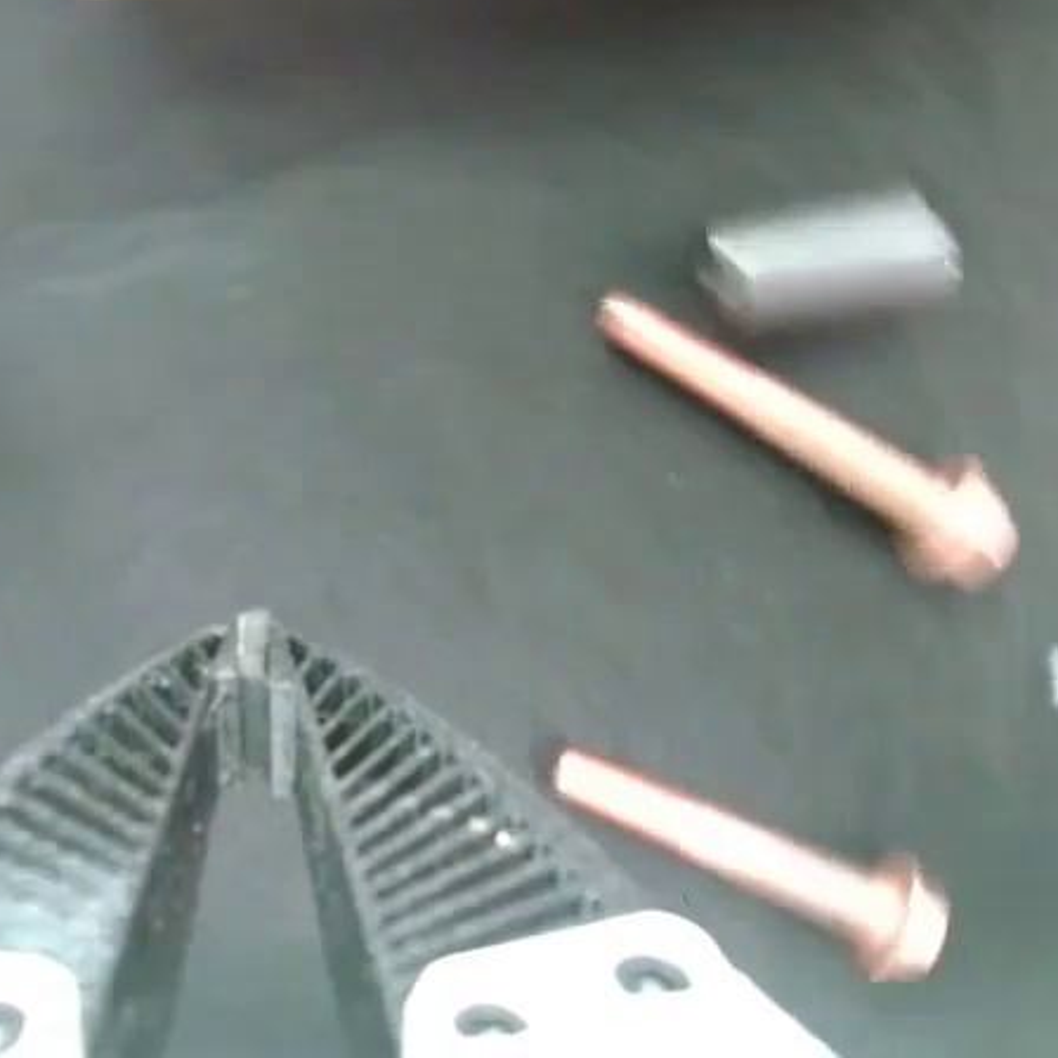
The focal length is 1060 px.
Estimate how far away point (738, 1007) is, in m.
0.073
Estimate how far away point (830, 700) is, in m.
0.203
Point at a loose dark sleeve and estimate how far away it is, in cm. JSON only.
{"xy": [830, 256], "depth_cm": 18.5}
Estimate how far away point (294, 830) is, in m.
0.219
